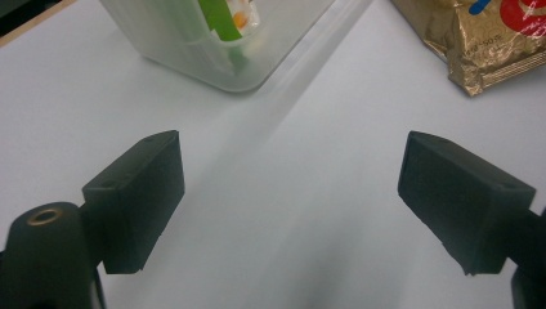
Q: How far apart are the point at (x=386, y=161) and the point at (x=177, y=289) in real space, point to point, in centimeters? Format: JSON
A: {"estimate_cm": 13.6}
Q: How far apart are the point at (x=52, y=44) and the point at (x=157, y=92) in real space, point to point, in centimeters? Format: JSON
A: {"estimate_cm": 15.3}
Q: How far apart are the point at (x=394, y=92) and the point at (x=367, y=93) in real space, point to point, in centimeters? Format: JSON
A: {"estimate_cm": 1.9}
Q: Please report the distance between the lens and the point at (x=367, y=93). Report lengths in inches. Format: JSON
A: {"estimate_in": 7.8}
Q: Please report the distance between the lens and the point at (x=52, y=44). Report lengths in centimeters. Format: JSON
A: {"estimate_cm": 27.8}
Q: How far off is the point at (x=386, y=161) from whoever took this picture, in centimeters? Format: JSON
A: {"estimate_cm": 16.8}
